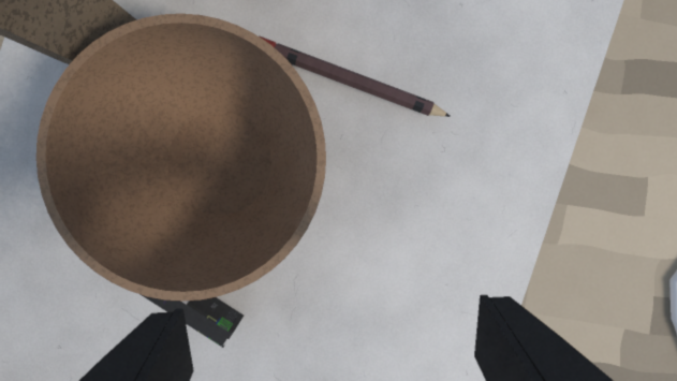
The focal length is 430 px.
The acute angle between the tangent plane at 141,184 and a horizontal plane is 50 degrees.
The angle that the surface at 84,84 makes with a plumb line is 3 degrees.
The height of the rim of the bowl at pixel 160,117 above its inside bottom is 5 centimetres.
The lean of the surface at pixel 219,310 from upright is 0 degrees.
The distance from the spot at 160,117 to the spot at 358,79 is 9 centimetres.
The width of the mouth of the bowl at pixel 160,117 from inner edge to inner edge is 9 centimetres.
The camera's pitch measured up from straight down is 2 degrees.
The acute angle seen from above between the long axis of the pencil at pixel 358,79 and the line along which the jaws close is 22 degrees.
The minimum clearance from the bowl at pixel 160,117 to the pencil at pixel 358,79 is 2 centimetres.
